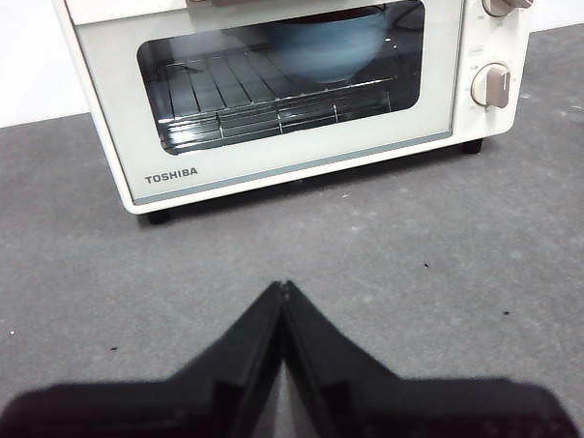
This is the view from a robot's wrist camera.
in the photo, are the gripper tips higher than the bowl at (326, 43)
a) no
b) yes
a
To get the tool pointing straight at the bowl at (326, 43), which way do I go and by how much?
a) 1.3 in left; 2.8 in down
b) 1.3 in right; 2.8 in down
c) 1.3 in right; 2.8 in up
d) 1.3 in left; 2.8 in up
c
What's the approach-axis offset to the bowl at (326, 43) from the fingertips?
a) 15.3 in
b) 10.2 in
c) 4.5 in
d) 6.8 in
b
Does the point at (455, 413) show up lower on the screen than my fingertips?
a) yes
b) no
a
